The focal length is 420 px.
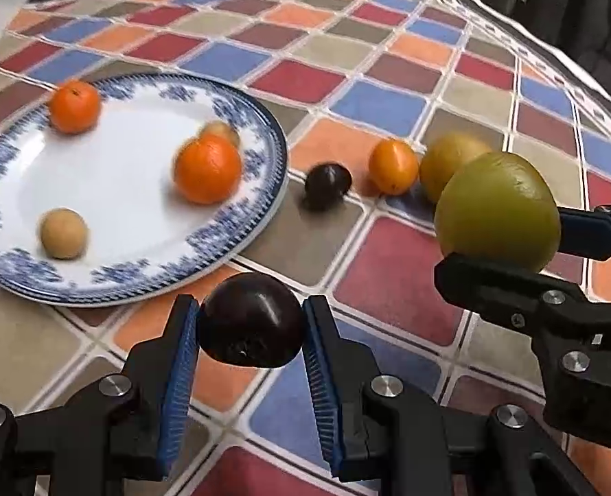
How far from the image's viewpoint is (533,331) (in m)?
0.11

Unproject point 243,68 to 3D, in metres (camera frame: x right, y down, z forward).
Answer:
(-0.054, -0.161, 0.353)

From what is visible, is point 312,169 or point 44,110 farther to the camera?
point 44,110

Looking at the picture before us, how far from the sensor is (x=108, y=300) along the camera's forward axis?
7.09 inches

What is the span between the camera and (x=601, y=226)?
5.58 inches

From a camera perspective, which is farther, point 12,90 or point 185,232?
point 12,90

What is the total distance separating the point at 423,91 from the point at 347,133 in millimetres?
110

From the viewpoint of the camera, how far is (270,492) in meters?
0.15

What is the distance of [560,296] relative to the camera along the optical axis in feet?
0.36

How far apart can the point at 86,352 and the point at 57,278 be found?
4.2 centimetres

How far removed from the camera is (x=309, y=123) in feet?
0.99

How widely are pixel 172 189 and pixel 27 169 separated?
0.11 meters

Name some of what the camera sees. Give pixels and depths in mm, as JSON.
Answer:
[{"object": "dark plum", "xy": [252, 318], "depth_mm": 109}, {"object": "blue-and-white plate", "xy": [248, 126], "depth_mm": 277}]

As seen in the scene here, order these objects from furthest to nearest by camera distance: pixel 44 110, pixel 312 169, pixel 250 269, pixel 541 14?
pixel 541 14 → pixel 44 110 → pixel 312 169 → pixel 250 269

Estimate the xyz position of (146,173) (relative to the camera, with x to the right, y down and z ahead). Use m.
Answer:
(-0.100, -0.046, 0.251)

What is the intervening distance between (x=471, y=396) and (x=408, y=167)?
136 mm

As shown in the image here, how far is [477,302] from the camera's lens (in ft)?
0.44

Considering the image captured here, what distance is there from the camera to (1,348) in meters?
0.17
